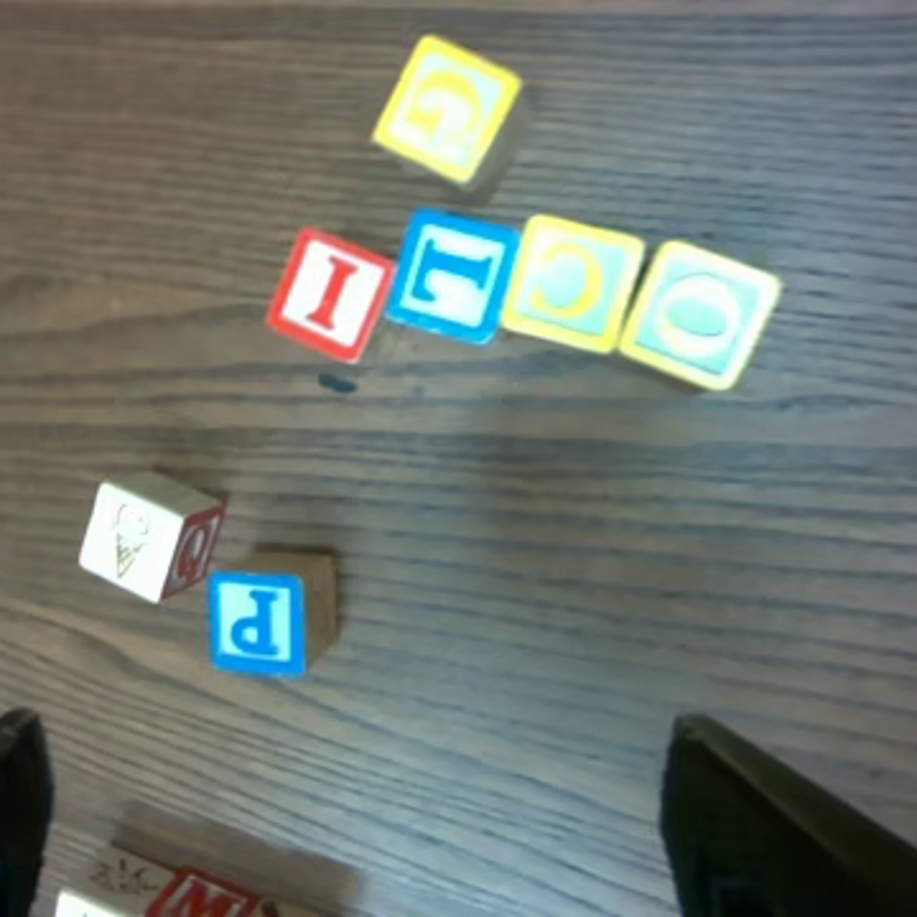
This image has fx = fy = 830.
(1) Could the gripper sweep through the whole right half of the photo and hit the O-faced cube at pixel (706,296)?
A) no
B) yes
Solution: B
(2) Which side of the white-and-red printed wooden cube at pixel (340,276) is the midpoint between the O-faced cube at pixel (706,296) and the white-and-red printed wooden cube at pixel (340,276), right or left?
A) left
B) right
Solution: B
